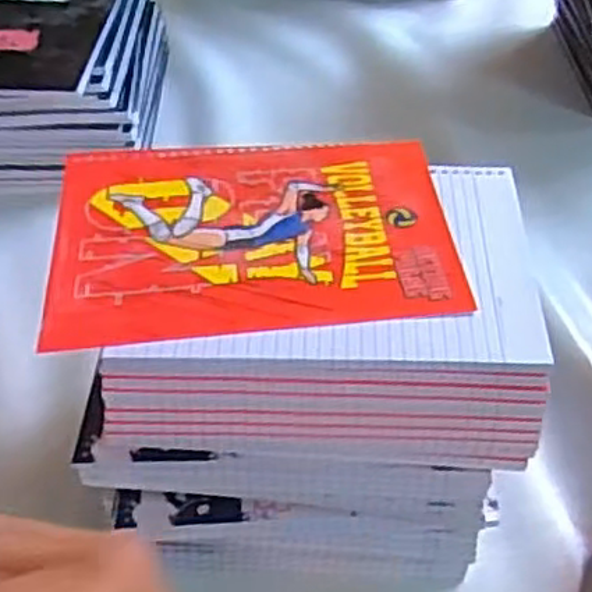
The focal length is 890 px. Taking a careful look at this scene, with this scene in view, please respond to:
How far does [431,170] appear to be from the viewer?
0.496 m

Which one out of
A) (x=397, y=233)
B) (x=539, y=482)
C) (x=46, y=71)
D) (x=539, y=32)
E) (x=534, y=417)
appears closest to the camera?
(x=534, y=417)

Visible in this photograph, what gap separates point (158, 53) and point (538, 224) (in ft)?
1.358

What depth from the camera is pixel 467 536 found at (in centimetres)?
47.5

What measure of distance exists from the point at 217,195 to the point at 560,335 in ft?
0.947

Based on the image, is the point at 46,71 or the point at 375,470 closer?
the point at 375,470

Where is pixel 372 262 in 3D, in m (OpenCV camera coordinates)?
(0.038, -0.017, 0.439)

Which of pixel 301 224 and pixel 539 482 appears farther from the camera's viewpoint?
pixel 539 482

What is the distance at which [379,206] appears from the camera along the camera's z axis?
0.470 m

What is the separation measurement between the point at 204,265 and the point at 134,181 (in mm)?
82

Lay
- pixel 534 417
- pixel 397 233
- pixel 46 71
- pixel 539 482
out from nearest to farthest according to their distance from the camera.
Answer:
1. pixel 534 417
2. pixel 397 233
3. pixel 539 482
4. pixel 46 71

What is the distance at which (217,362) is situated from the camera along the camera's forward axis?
40.2 cm

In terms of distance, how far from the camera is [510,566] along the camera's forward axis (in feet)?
1.642

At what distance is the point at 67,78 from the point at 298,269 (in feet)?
1.142

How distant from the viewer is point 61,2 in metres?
0.781

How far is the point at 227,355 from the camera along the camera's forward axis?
0.400 m

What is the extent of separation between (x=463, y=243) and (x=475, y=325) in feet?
0.195

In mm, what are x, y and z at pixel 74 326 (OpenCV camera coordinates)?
(-99, 13, 410)

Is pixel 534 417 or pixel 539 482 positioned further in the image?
pixel 539 482

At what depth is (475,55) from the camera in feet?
3.038

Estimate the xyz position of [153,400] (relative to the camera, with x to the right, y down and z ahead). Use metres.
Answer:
(-0.064, 0.048, 0.416)

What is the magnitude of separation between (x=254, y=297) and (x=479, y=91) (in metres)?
0.544

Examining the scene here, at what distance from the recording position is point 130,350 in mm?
401
